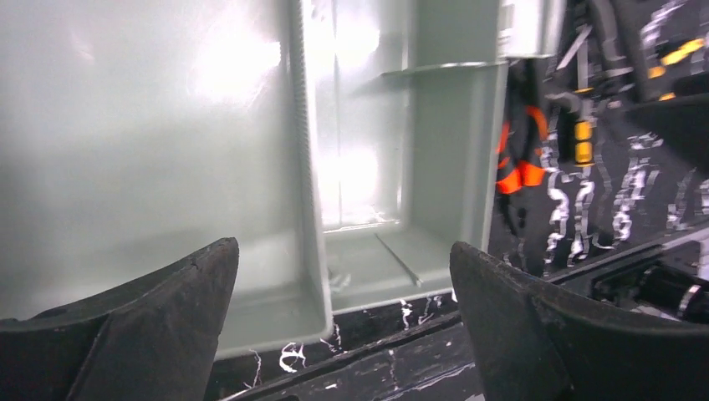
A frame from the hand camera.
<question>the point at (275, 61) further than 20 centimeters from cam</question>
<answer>Yes</answer>
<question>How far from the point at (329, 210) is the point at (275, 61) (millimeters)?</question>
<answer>About 138 millimeters</answer>
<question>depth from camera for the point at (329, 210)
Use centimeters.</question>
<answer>About 34.3 centimeters</answer>
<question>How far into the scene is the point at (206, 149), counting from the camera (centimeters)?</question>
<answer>About 30.1 centimeters</answer>
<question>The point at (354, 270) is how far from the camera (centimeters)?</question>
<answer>About 29.3 centimeters</answer>
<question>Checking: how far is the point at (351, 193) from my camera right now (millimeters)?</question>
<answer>About 344 millimeters</answer>
